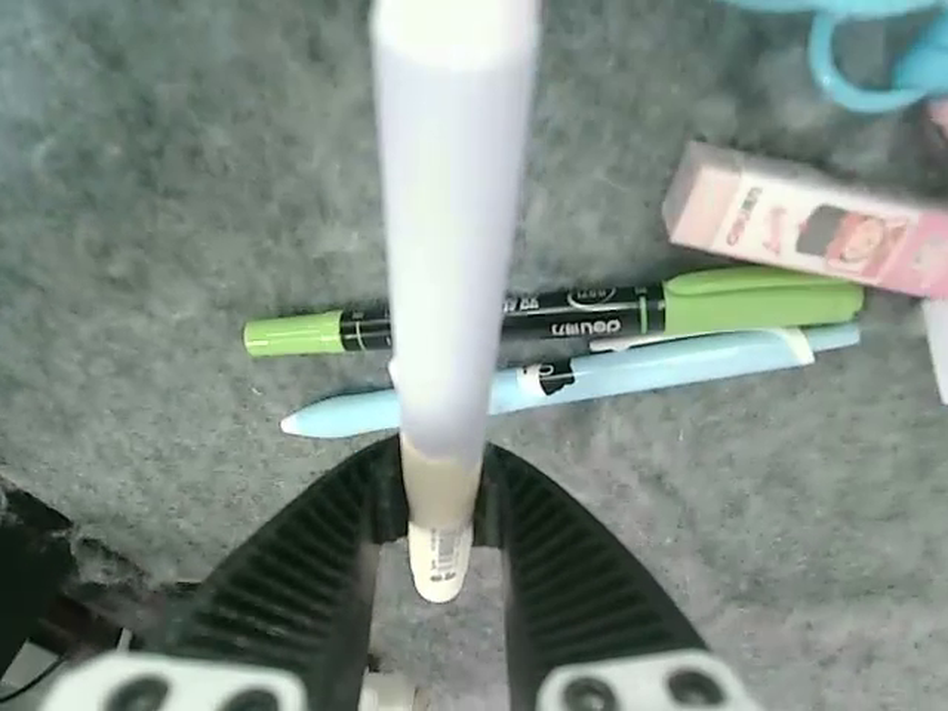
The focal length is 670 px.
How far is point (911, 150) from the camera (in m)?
0.134
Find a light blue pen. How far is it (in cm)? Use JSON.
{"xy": [713, 356], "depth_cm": 16.4}
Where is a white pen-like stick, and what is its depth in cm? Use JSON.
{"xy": [455, 59], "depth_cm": 5.6}
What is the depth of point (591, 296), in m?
0.160
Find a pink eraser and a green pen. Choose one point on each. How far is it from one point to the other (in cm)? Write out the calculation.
Pink eraser: pixel (765, 211), depth ≈ 13.3 cm
Green pen: pixel (732, 296), depth ≈ 15.3 cm
Gap across the image ≈ 1.6 cm
Depth gap = 15.3 − 13.3 = 2.0 cm
Distance = √(gap across the image² + depth gap²) = √(1.6² + 2.0²) = 2.6 cm
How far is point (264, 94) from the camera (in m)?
0.138
